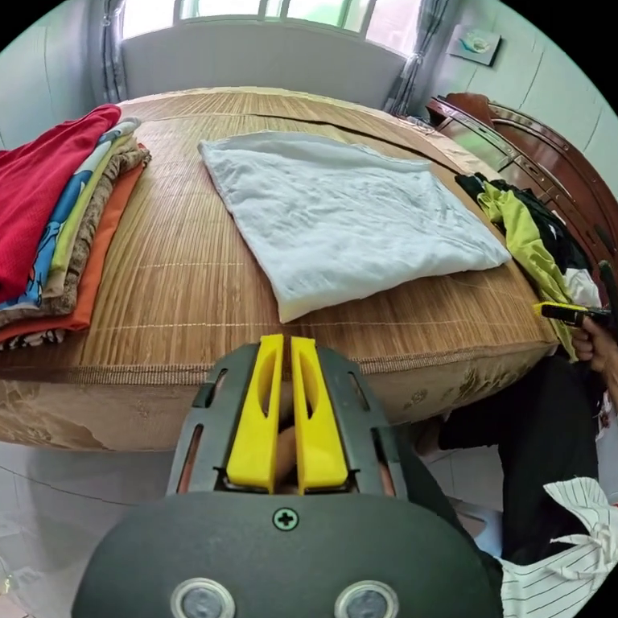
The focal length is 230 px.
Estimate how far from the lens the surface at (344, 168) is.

Around 0.485 m

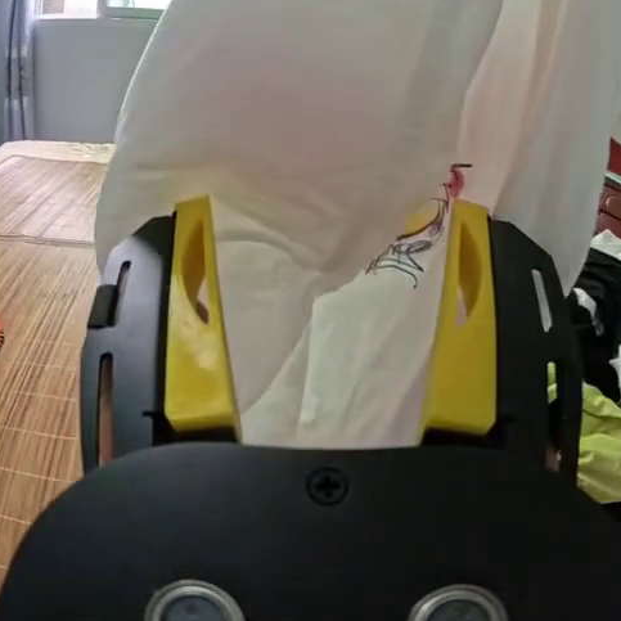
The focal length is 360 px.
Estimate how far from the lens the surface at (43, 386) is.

Around 0.612 m

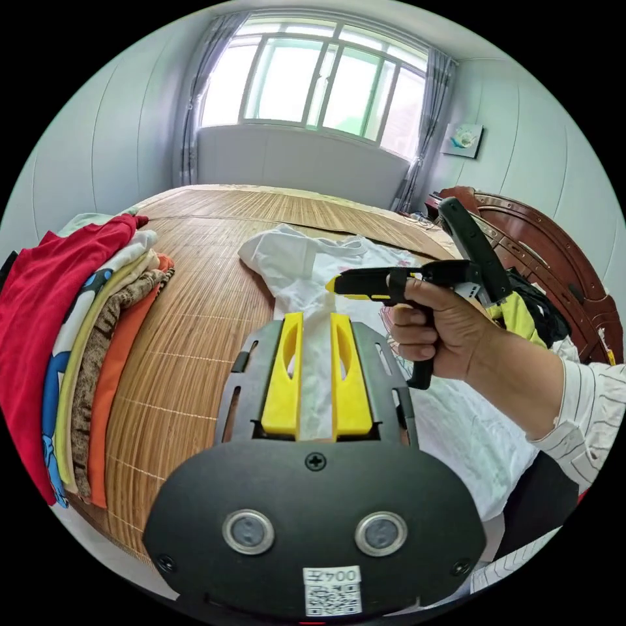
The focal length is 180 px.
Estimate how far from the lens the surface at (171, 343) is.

Around 0.228 m

